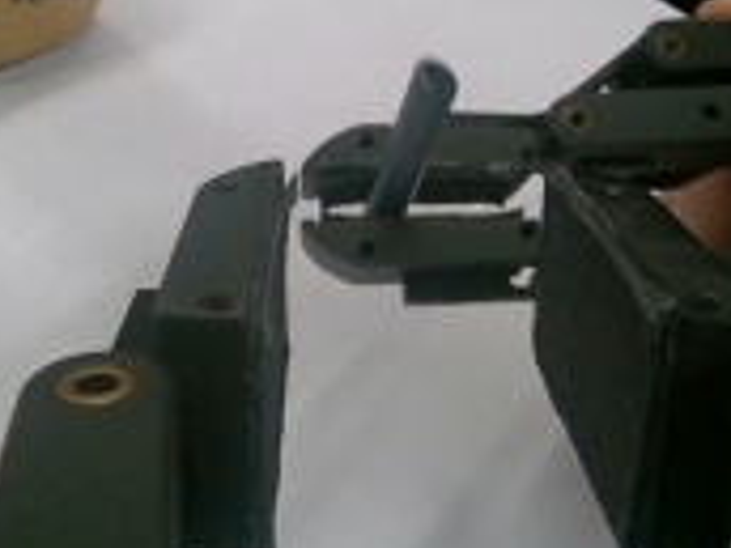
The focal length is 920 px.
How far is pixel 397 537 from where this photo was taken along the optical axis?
0.785ft

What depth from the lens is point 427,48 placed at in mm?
395

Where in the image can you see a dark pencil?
(405, 138)

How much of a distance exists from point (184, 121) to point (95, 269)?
76 mm

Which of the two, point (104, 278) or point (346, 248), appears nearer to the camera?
point (346, 248)

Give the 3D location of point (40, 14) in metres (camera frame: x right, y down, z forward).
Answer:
(-0.105, -0.084, 0.288)

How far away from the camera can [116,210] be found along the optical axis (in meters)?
0.28

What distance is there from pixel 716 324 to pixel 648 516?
1.9cm

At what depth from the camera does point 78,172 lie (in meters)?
0.28

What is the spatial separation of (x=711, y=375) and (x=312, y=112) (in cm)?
27.6

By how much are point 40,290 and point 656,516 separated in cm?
20.2

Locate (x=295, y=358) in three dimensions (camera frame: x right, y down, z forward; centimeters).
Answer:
(-2.0, 2.4, 26.4)

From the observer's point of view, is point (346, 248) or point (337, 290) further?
point (337, 290)

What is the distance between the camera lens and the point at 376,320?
11.21 inches

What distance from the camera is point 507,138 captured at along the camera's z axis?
0.16m

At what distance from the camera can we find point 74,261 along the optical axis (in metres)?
0.26

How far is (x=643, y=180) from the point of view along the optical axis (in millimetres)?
173

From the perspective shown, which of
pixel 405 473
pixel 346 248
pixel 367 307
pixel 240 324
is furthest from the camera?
pixel 367 307
